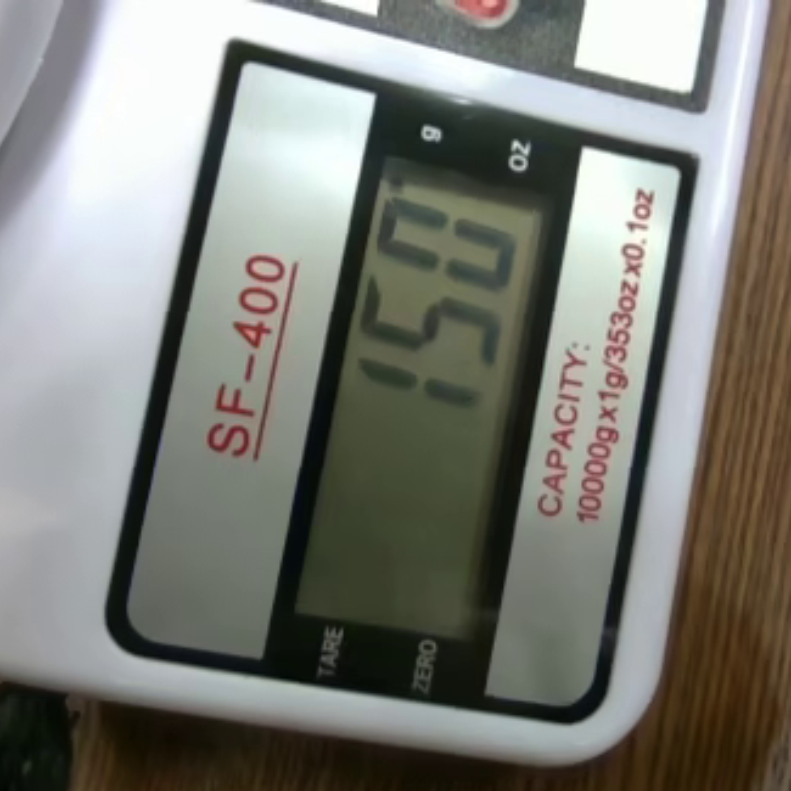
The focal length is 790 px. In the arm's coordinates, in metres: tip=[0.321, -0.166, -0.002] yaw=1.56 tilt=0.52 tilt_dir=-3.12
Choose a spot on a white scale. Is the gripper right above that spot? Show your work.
White scale: at (237, 451)
Going straight down, the gripper lands at: (449, 719)
Error right in the image ≈ -0.022 m
Error up in the image ≈ 0.032 m
Image right, in the arm's axes = (cos(yaw), sin(yaw)) = (cos(1.56), sin(1.56)) = (0.011, 1.000)
Image up, in the arm's axes = (-sin(yaw), cos(yaw)) = (-1.000, 0.011)
Move = error right × image right + error up × image up = -0.022 × (0.011, 1.000) + 0.032 × (-1.000, 0.011) = (-0.032, -0.022) m
New position = tip + move = (0.321, -0.166) + (-0.032, -0.022) = (0.289, -0.188) m
Distance to move = √((-0.032)² + (-0.022)²) = 0.039 m
Lined up (within 0.02 m)? 0.039 ≥ 0.02, so no
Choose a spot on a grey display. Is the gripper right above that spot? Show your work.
Grey display: at (446, 288)
Going straight down, the gripper lands at: (449, 719)
Error right in the image ≈ -0.001 m
Error up in the image ≈ 0.050 m
Image right, in the arm's axes = (cos(yaw), sin(yaw)) = (cos(1.56), sin(1.56)) = (0.011, 1.000)
Image up, in the arm's axes = (-sin(yaw), cos(yaw)) = (-1.000, 0.011)
Move = error right × image right + error up × image up = -0.001 × (0.011, 1.000) + 0.050 × (-1.000, 0.011) = (-0.050, 0.000) m
New position = tip + move = (0.321, -0.166) + (-0.050, 0.000) = (0.271, -0.166) m
Distance to move = √((-0.050)² + 0.000²) = 0.050 m
Lined up (within 0.02 m)? 0.050 ≥ 0.02, so no
